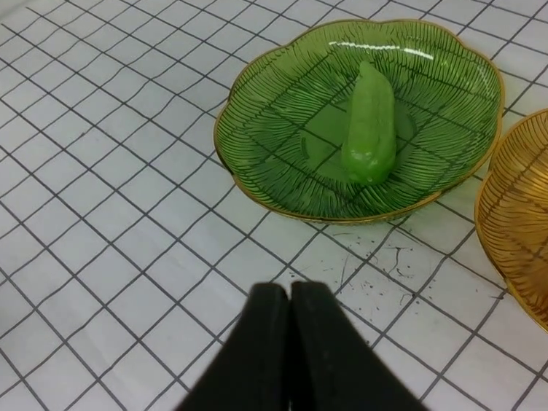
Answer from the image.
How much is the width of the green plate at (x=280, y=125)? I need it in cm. about 24.7 centimeters
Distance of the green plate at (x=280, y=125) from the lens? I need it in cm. about 63.6 centimeters
